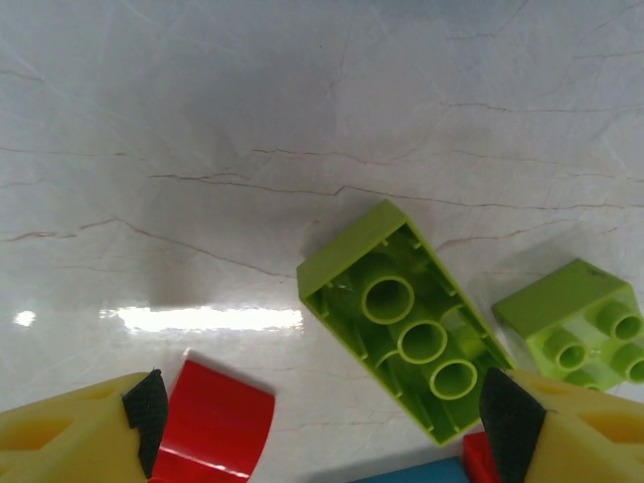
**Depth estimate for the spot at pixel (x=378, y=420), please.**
Close to 5.4 inches.

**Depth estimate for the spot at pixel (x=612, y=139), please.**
Close to 4.3 inches.

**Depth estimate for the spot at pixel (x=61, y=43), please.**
Close to 3.6 inches.

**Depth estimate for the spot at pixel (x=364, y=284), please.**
Close to 3.8 inches.

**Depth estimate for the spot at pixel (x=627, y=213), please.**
Close to 4.7 inches.

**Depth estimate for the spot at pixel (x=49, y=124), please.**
Close to 3.8 inches.

